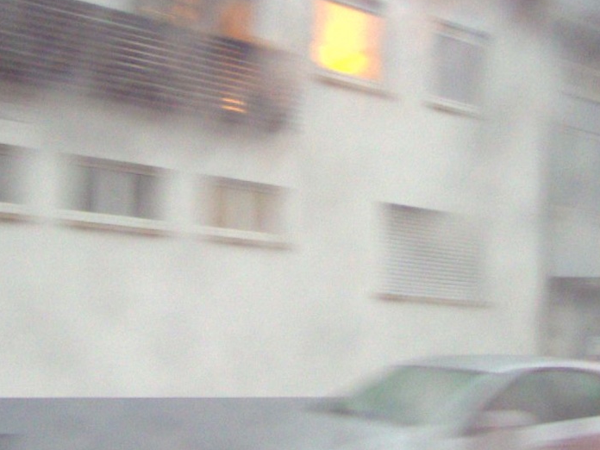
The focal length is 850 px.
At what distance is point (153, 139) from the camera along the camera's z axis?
1028cm

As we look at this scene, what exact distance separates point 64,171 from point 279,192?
3.00 meters

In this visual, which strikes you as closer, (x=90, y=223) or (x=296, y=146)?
(x=90, y=223)

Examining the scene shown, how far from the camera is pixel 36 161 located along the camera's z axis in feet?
30.8

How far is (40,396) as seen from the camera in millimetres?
9076

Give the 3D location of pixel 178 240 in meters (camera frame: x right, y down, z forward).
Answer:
(-1.49, 0.18, 10.34)

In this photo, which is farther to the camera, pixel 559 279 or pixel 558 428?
pixel 559 279

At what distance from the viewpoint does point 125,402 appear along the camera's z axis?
31.8 feet

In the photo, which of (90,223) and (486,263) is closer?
(90,223)

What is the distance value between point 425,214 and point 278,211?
8.90 feet

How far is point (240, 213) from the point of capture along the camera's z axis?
36.5ft

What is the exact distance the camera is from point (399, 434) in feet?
19.7

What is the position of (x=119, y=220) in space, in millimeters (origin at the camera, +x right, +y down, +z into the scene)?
(-2149, -57, 9983)

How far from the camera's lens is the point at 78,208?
11903 millimetres

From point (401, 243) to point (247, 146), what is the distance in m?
2.93

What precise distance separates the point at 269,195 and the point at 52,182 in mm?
3060

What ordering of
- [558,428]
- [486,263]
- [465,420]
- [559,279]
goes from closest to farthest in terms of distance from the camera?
[465,420]
[558,428]
[486,263]
[559,279]

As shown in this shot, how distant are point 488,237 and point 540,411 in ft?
23.1

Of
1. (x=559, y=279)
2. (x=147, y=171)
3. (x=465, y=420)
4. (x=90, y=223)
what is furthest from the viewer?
(x=559, y=279)

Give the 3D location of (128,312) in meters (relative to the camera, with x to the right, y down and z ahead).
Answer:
(-2.03, 0.99, 9.84)

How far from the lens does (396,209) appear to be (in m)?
12.6

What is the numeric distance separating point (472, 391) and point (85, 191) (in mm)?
7182

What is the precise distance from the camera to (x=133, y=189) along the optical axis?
10870 mm
